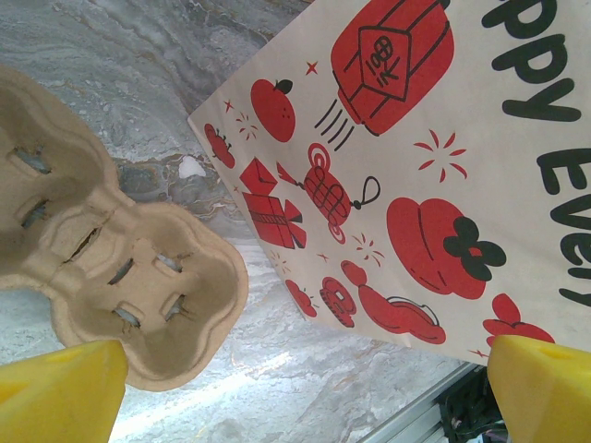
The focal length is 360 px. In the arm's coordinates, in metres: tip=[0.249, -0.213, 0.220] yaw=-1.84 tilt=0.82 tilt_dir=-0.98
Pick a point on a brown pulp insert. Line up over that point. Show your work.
Brown pulp insert: pixel (130, 272)
Where the gripper would land: (144, 304)
Offset right in the image ~ -0.011 m
Offset up in the image ~ 0.023 m
Image right, in the arm's axes = (cos(yaw), sin(yaw)) = (cos(-1.84), sin(-1.84)) = (-0.266, -0.964)
Image up, in the arm's axes = (-sin(yaw), cos(yaw)) = (0.964, -0.266)
Move = offset right * image right + offset up * image up = -0.011 * (-0.266, -0.964) + 0.023 * (0.964, -0.266) = (0.025, 0.004) m
New position = tip + move = (0.249, -0.213) + (0.025, 0.004) = (0.274, -0.209) m
Length of the move = sqrt(0.025**2 + 0.004**2) = 0.025 m
Already lined up (within 0.02 m)? 0.025 >= 0.02, so no
